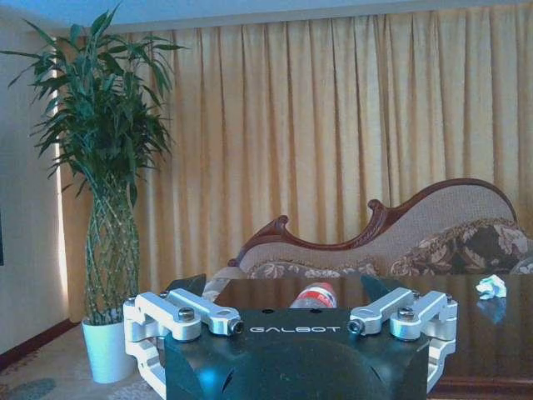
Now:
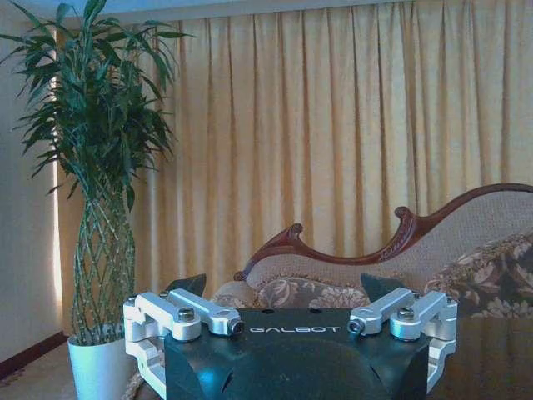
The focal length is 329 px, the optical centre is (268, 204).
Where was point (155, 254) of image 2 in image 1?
[154, 246]
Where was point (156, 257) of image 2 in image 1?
[156, 248]
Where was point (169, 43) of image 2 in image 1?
[165, 54]
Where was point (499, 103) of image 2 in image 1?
[461, 106]
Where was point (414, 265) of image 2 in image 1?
[384, 249]
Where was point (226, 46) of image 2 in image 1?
[217, 54]
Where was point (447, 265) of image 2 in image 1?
[411, 248]
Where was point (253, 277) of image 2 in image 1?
[245, 262]
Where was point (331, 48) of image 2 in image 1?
[312, 56]
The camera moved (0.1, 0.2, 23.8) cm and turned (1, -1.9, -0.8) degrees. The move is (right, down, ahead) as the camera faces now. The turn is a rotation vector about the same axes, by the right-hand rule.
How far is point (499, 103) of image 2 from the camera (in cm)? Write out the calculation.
Same point in image 1: (461, 106)
Lens distortion: small
Corrected for the turn = (461, 106) rotated by (-1, 1.9, 0.8) degrees = (476, 113)
Parallax in x = 476 - 499 = -23 px
Pixels from centre = 476 - 268 = 208 px
Depth = (focal length * move right - pixels from centre * move ahead) / parallax = (329 * 0.1 - 208 * 23.8) / (-23) = (32.9 - 4950.4) / (-23) = -4917.5 / (-23) = 213.8 cm
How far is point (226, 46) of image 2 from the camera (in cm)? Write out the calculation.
Same point in image 1: (217, 54)
Lens distortion: small
Corrected for the turn = (217, 54) rotated by (-1, 1.9, 0.8) degrees = (230, 61)
Parallax in y = 61 - 46 = 15 px
Pixels from centre = 61 - 204 = -143 px
Depth = (focal length * move down - pixels from centre * move ahead) / parallax = (329 * 0.2 - (-143) * 23.8) / 15 = (65.8 - (-3403.4)) / 15 = 3469.2 / 15 = 231.3 cm
